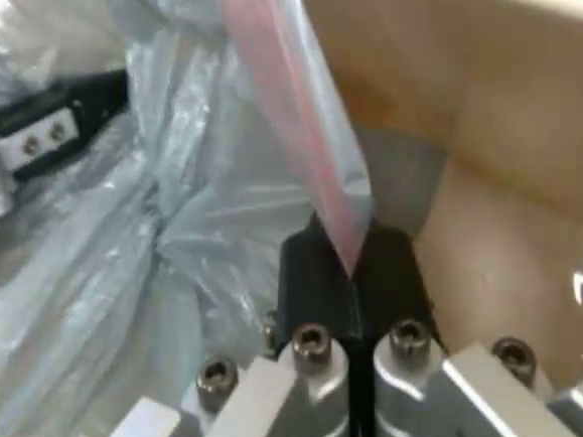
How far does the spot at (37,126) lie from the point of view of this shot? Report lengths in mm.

186 mm

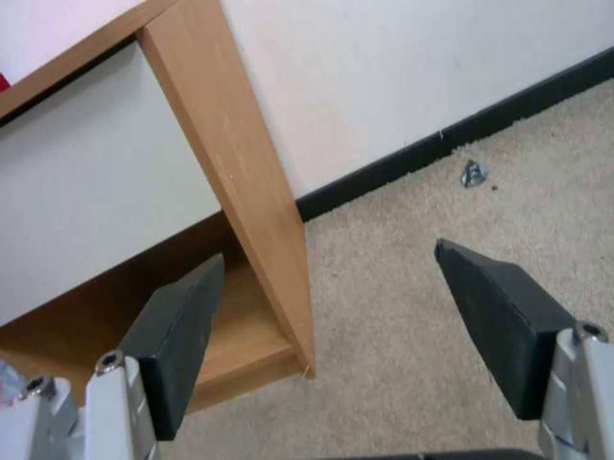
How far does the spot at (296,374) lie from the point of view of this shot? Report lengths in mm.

527 mm

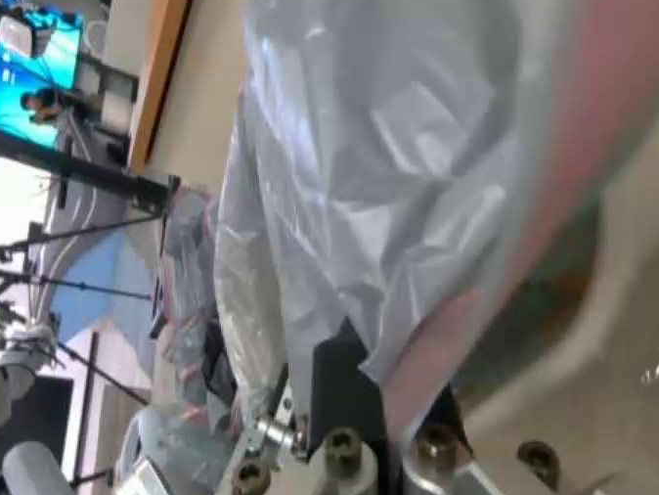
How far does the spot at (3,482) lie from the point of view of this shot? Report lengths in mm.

1367 mm

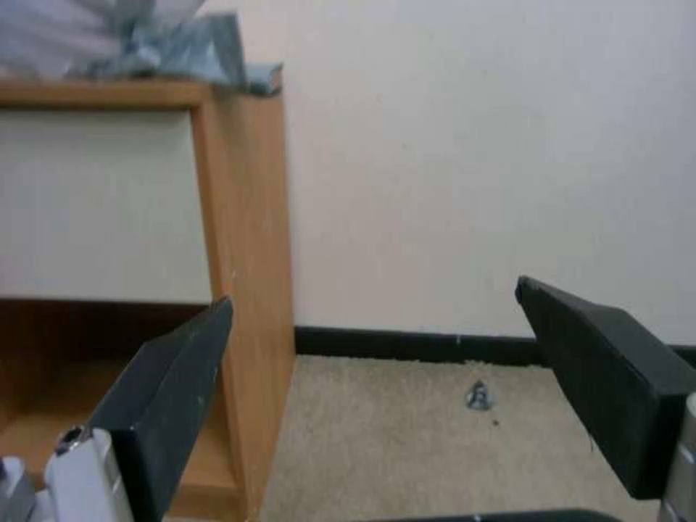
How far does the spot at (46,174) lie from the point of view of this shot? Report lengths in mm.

333 mm

